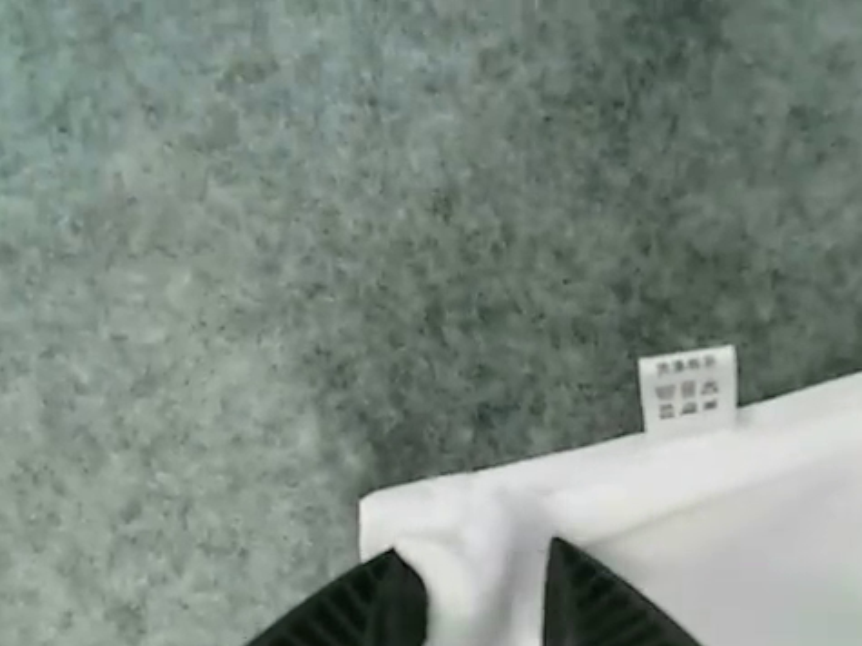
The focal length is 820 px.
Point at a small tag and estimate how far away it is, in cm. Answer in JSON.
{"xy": [690, 385], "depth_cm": 12.8}
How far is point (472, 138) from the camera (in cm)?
12.7
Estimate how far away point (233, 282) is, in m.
0.133
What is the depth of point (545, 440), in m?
0.131
